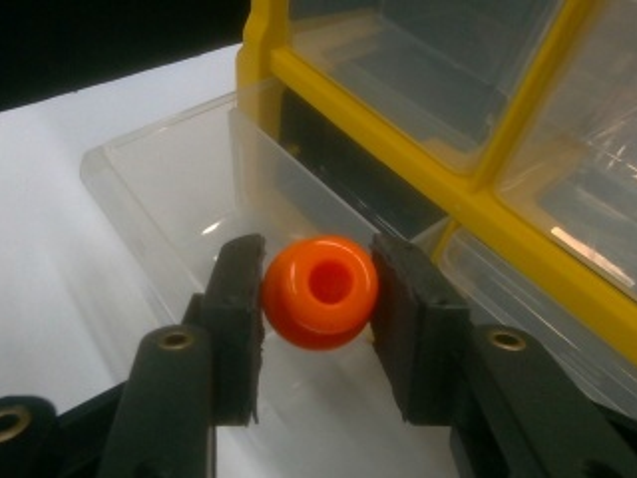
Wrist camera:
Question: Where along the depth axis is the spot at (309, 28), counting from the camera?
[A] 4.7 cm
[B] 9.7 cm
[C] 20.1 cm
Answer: C

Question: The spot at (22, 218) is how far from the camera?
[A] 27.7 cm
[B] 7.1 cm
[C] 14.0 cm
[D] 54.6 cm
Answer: A

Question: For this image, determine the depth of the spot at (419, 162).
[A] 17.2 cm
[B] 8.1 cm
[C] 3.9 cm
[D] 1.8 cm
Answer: A

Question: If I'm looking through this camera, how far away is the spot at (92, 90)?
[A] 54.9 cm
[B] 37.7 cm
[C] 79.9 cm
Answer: B

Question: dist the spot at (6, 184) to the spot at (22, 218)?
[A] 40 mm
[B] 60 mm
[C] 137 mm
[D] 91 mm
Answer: A

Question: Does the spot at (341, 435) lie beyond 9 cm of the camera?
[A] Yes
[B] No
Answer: A

